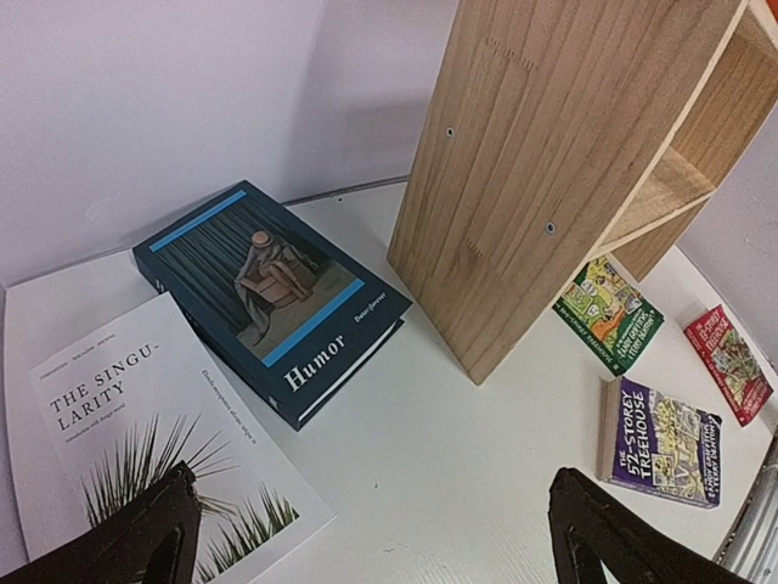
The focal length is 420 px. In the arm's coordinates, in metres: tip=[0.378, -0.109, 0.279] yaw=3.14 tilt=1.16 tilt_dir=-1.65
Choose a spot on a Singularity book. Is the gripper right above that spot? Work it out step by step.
Singularity book: pixel (134, 427)
Spot straight below the gripper: (317, 557)
Offset right in the picture ≈ -0.166 m
Offset up in the picture ≈ 0.083 m
Picture right, in the arm's axes = (cos(yaw), sin(yaw)) = (cos(3.14), sin(3.14)) = (-1.000, 0.002)
Picture up, in the arm's axes = (-sin(yaw), cos(yaw)) = (-0.002, -1.000)
Move = offset right × picture right + offset up × picture up = -0.166 × (-1.000, 0.002) + 0.083 × (-0.002, -1.000) = (0.166, -0.083) m
New position = tip + move = (0.378, -0.109) + (0.166, -0.083) = (0.544, -0.192) m
Distance to move = √(0.166² + (-0.083)²) = 0.186 m
Lined up (within 0.02 m)? 0.186 ≥ 0.02, so no
